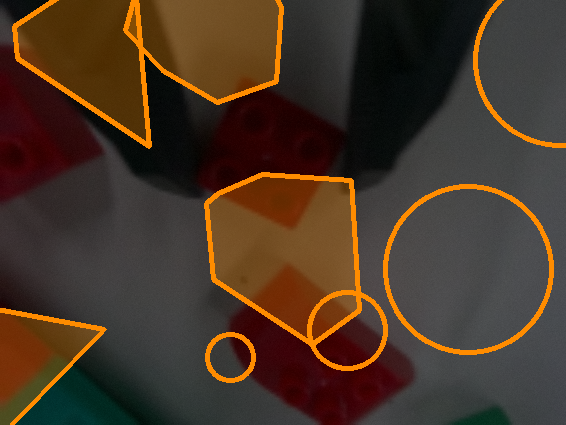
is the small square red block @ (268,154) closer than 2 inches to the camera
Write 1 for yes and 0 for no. 0
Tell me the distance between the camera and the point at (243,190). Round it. 4 inches.
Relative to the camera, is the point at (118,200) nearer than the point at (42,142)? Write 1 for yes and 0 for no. 0
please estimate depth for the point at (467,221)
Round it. 5 inches.
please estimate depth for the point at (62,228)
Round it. 4 inches.
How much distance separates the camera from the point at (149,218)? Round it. 4 inches.
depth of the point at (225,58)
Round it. 4 inches.
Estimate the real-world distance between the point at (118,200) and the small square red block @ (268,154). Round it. 2 inches.
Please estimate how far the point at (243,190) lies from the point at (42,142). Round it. 2 inches.
